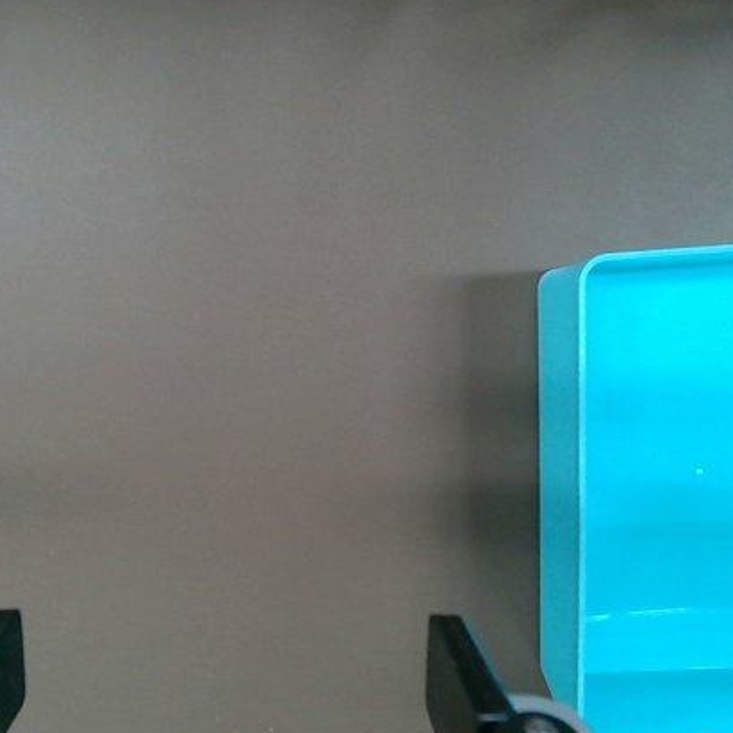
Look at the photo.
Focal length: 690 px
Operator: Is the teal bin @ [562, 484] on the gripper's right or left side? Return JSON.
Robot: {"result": "right"}
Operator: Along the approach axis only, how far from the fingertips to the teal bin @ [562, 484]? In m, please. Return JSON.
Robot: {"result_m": 0.261}
